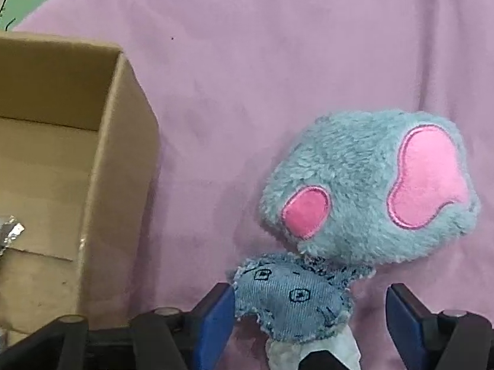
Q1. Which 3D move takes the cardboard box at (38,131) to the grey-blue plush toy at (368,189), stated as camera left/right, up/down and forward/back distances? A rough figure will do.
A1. Right 17 centimetres / down 3 centimetres / back 3 centimetres.

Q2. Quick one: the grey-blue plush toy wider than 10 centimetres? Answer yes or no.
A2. No.

